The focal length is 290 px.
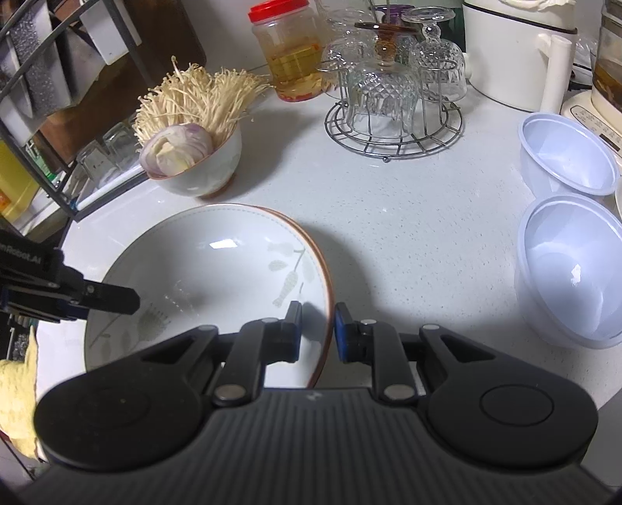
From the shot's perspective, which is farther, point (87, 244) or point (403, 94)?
point (87, 244)

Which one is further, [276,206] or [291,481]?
[276,206]

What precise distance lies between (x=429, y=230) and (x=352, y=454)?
0.211 m

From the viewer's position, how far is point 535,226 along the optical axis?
170mm

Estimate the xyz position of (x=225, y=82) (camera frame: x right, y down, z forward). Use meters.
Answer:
(-0.102, -0.177, 0.282)

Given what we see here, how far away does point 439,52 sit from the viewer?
0.244 meters

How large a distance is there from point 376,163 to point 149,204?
0.308m

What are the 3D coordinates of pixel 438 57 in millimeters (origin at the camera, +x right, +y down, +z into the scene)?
(131, -192, 241)

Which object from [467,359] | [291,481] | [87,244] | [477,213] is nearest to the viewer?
[291,481]

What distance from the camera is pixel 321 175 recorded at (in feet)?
0.974

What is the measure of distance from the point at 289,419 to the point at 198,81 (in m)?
0.354

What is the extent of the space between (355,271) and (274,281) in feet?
0.216

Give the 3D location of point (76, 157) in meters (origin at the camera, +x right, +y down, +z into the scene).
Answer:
(-0.481, -0.163, 0.412)

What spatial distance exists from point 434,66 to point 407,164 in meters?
0.110

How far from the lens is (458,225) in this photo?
0.221m

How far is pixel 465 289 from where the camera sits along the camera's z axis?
7.42 inches

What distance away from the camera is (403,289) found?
202 mm

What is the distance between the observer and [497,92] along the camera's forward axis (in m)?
0.297

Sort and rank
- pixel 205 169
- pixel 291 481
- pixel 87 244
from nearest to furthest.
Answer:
pixel 291 481
pixel 205 169
pixel 87 244

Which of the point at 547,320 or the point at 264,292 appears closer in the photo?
the point at 547,320

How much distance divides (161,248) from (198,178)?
96 mm

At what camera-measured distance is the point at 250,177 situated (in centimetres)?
32.6

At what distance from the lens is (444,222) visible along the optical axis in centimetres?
22.7
